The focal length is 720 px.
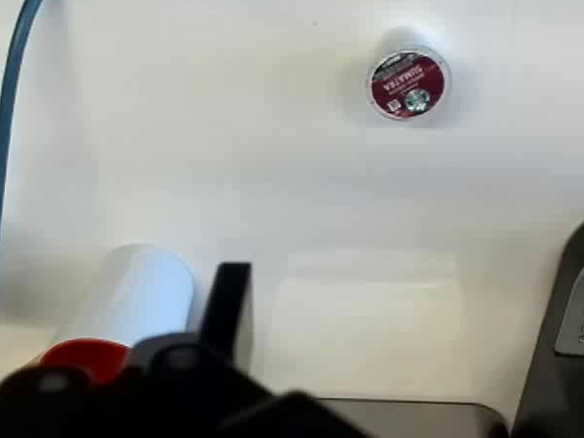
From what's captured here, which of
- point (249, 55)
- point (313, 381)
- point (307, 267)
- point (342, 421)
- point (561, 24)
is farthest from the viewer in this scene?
point (313, 381)

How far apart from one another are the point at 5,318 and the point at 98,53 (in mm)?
268

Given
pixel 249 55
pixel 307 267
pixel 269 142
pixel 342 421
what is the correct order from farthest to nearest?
pixel 307 267
pixel 269 142
pixel 249 55
pixel 342 421

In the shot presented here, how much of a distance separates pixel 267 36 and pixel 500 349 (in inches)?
12.41

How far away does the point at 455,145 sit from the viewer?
0.475 m

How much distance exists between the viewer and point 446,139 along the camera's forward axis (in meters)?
0.473

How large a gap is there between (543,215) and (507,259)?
0.045 metres

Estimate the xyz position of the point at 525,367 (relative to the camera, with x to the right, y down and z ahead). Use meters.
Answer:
(0.192, 0.122, 0.587)

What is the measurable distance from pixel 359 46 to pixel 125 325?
0.234 meters

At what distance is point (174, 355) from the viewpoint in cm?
11.5

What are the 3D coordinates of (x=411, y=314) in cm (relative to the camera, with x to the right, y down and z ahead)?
(9.5, 7.6, 56.7)

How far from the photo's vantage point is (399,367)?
60.2 cm

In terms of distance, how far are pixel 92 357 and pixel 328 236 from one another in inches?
7.26

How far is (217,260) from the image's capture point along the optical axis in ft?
1.820

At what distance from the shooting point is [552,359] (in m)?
0.537

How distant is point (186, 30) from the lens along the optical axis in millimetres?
447

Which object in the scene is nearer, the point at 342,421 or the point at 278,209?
the point at 342,421

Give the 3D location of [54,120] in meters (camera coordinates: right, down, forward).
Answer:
(-0.162, -0.067, 0.494)

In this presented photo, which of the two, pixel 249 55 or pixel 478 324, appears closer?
pixel 249 55

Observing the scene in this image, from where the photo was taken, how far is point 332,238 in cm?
53.1

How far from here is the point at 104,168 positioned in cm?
51.4

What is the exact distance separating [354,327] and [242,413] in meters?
0.492

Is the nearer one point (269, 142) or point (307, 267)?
point (269, 142)
